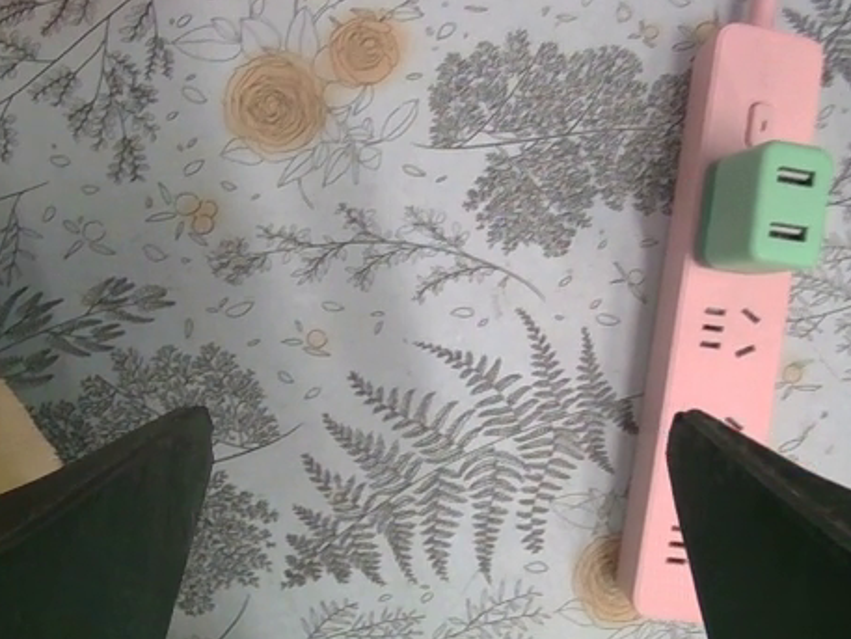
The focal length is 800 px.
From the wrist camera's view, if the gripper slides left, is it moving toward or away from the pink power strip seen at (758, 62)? away from
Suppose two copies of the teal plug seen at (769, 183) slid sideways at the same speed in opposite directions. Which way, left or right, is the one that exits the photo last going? left
